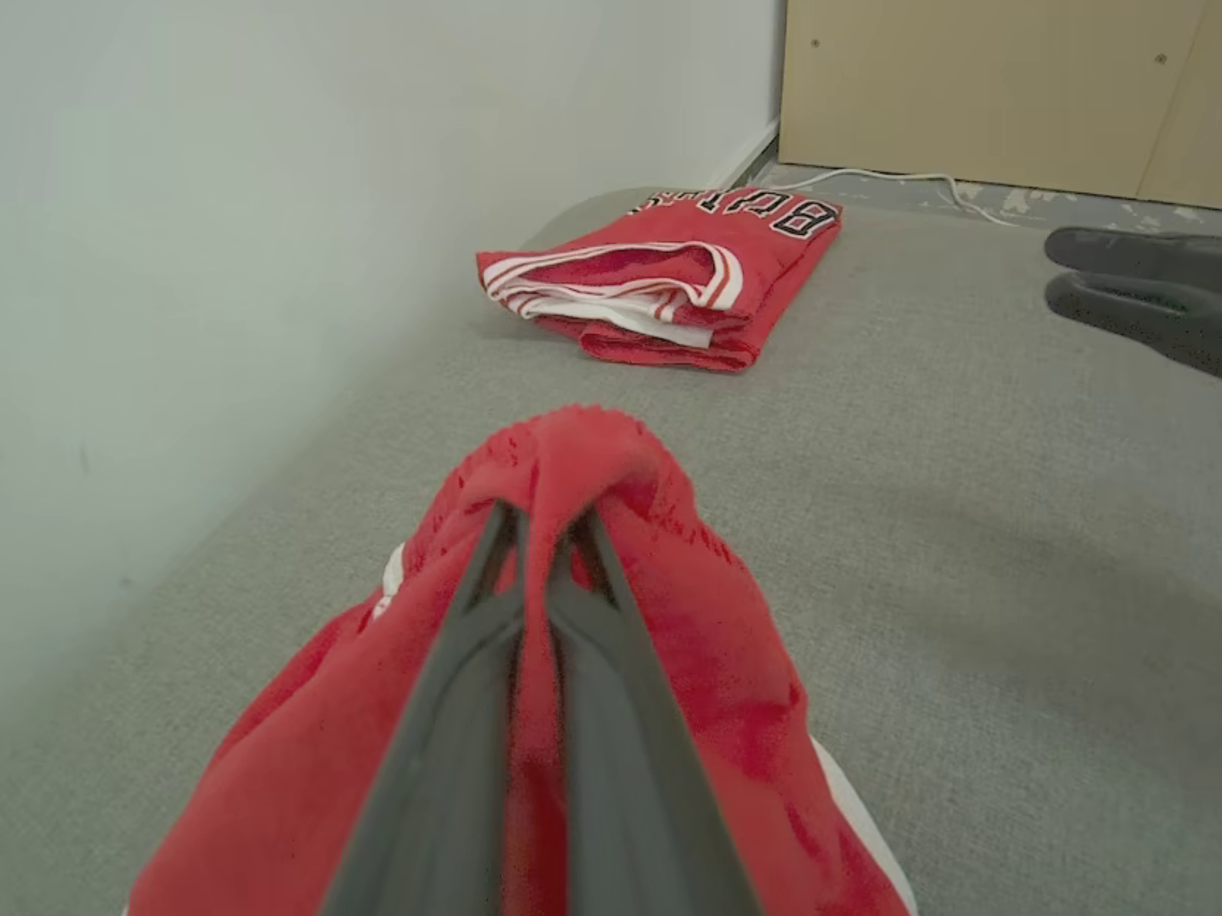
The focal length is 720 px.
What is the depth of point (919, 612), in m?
0.256
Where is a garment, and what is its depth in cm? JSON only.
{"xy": [663, 290], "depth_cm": 38.7}
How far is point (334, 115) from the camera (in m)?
0.517
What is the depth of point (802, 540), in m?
0.286
